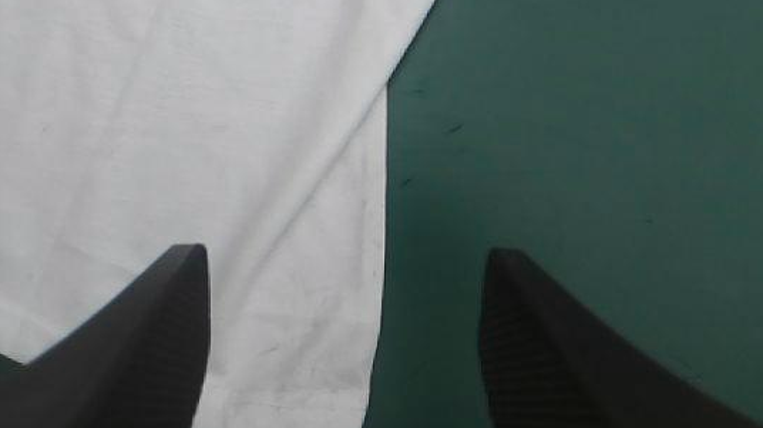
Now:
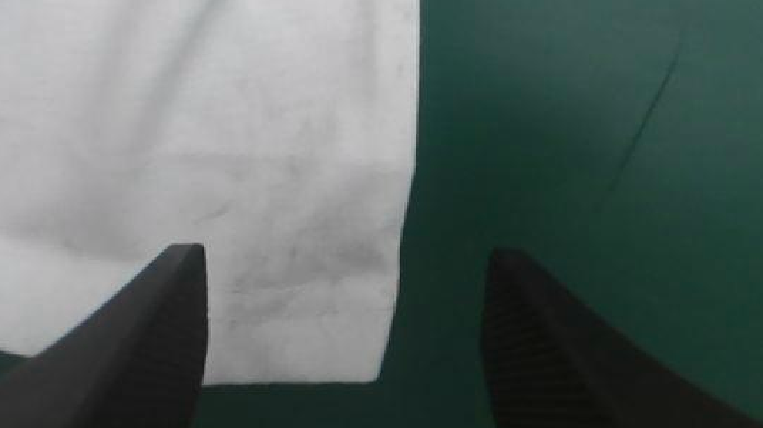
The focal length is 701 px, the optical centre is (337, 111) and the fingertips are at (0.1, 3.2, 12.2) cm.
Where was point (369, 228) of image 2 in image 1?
[355, 360]
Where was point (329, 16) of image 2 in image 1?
[340, 244]
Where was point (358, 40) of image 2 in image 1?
[354, 257]
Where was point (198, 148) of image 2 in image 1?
[267, 311]
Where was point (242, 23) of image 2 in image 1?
[296, 244]
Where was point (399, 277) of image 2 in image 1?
[369, 392]
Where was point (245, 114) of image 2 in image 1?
[293, 293]
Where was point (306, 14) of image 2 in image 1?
[328, 242]
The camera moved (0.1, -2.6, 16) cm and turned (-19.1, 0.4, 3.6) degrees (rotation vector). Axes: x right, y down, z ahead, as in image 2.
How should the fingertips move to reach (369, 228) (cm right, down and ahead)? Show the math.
Match in image 1: (355, 360)
Lens distortion: small
Without the rotation = (355, 360) rotated by (19.1, -0.4, -3.6) degrees = (357, 115)
Disparity in y = 115 - 228 = -113 px
Pixels from centre = 115 - 111 = 4 px
Depth = (focal length * move down - pixels from centre * move ahead) / disparity = (701 * (-2.6) - 4 * 16) / (-113) = (-1822.6 - 64) / (-113) = -1886.6 / (-113) = 16.7 cm
Right of the camera = (x - centre x) * depth / focal length = (369 - 337) * 16.7 / 701 = 0.8 cm
Down from the camera = (y - centre y) * depth / focal length = (228 - 111) * 16.7 / 701 = 2.8 cm
From the fingertips = (right, down, depth) - fingertips = (0.8, 2.8, 16.7) - (0.1, 3.2, 12.2) = (0.7, -0.4, 4.5) cm
Would the fingertips close on that exact spot? no
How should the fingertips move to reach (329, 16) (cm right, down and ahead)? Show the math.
Match in image 1: (340, 244)
Lens distortion: small
Without the rotation = (340, 244) rotated by (19.1, -0.4, -3.6) degrees = (336, 8)
Disparity in y = 8 - 16 = -8 px, too small to triangulate
Depth by eye ≈ 15.5 cm
Right of the camera = (x - centre x) * depth / focal length = (329 - 337) * 15.5 / 701 = -0.2 cm
Down from the camera = (y - centre y) * depth / focal length = (16 - 111) * 15.5 / 701 = -2.1 cm
From the fingertips = (right, down, depth) - fingertips = (-0.2, -2.1, 15.5) - (0.1, 3.2, 12.2) = (-0.3, -5.3, 3.3) cm
Would the fingertips close on that exact spot? no
